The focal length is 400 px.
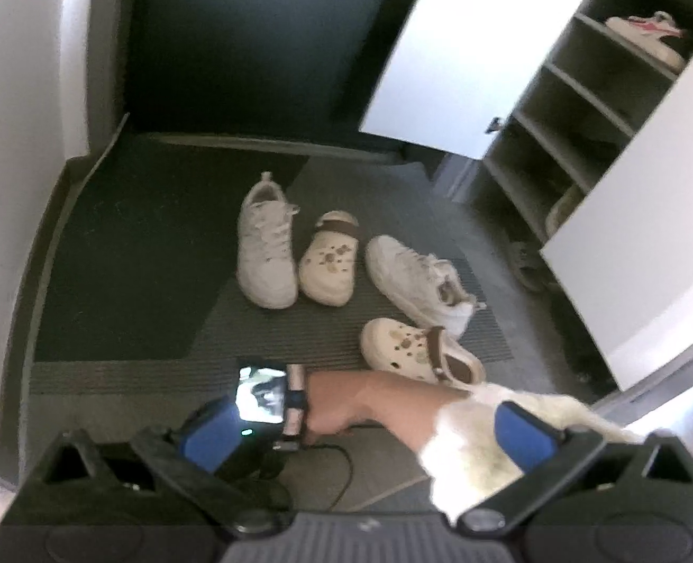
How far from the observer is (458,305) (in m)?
0.729

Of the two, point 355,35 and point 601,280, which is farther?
point 355,35

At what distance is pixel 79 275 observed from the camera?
0.616m

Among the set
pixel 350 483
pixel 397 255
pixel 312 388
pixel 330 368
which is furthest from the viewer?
pixel 397 255

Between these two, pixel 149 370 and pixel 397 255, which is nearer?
pixel 149 370

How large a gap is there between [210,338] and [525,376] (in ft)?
2.210

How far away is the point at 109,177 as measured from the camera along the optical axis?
2.569ft

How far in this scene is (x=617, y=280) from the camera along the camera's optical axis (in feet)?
2.157

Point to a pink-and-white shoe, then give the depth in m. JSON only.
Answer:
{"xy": [650, 32], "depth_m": 0.510}

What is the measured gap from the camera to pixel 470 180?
112.6cm

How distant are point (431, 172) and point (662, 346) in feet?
2.644

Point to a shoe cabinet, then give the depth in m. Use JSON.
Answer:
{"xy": [560, 121], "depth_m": 0.954}

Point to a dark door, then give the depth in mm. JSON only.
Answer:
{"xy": [248, 42], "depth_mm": 839}

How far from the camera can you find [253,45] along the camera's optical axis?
2.781ft

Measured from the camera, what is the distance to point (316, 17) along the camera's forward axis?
82.9cm

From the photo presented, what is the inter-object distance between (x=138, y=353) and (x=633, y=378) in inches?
36.36

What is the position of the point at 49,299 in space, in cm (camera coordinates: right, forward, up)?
(-54.1, 56.4, -2.0)

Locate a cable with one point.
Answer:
[351, 471]

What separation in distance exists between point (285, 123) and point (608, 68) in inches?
37.61

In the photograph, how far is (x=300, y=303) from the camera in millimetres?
744

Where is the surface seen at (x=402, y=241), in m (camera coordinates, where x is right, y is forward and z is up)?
(0.137, 0.962, 0.099)
